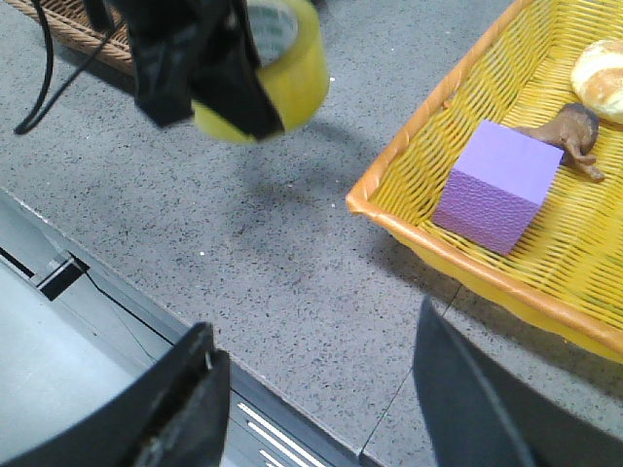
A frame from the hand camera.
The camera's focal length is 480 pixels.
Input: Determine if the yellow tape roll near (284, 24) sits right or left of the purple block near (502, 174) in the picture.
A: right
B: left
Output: B: left
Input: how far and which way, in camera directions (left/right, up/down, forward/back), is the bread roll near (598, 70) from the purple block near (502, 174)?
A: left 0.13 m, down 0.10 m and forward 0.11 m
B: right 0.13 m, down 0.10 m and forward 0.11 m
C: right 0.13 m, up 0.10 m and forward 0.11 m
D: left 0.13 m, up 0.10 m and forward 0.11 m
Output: C: right 0.13 m, up 0.10 m and forward 0.11 m
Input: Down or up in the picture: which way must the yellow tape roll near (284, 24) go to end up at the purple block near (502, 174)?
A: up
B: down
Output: B: down
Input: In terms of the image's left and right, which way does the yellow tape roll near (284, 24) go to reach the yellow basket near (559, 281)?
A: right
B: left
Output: A: right
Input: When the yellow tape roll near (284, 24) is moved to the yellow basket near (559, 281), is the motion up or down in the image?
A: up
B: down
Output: B: down
